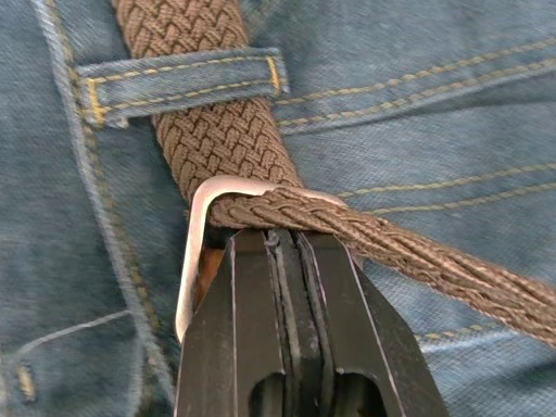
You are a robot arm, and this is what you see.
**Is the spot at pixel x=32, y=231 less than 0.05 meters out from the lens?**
No.

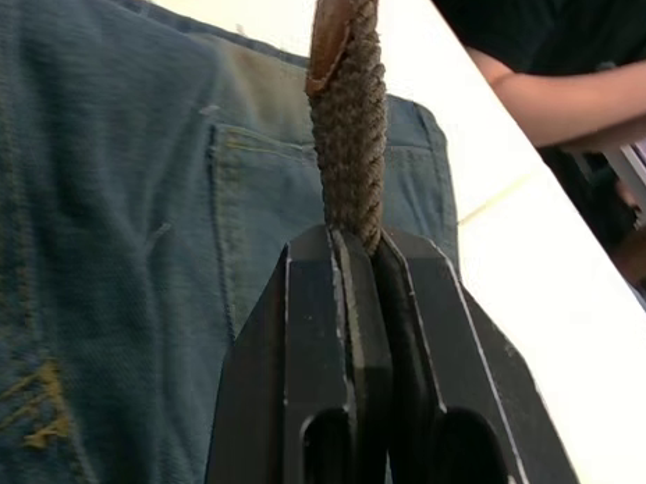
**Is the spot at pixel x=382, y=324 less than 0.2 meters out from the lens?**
Yes.

